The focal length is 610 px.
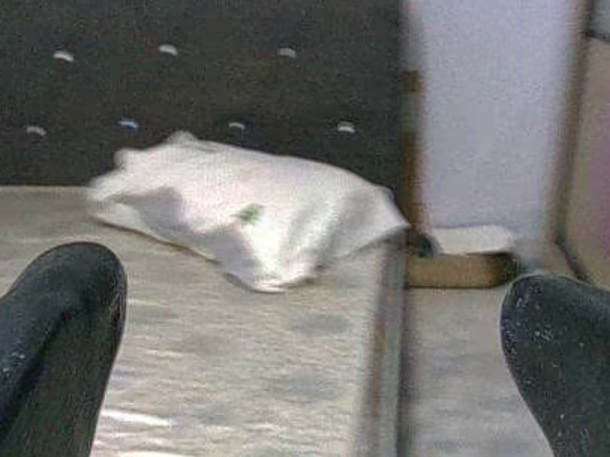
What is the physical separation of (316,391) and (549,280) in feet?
2.26

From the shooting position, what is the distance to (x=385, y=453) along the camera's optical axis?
682mm

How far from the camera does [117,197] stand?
1278 millimetres

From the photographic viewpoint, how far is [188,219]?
3.725 ft

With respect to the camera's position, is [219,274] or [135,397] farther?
[219,274]

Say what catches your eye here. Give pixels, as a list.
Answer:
- dark headboard (143,53)

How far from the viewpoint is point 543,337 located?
9.3cm

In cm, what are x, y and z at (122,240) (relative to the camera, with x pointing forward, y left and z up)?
(124.6, 38.0, -2.5)

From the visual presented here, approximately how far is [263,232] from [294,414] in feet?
1.23

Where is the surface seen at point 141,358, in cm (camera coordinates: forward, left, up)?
(83.5, 22.8, -18.2)

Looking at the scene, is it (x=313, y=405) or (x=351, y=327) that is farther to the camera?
(x=351, y=327)

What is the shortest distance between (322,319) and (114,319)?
828 millimetres

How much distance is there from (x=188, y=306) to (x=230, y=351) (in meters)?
0.16

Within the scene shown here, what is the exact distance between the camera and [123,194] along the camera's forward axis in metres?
1.27

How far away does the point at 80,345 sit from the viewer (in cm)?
7.9

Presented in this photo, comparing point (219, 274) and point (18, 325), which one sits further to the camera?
point (219, 274)

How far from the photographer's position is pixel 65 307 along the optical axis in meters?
0.07

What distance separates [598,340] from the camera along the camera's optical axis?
0.08m
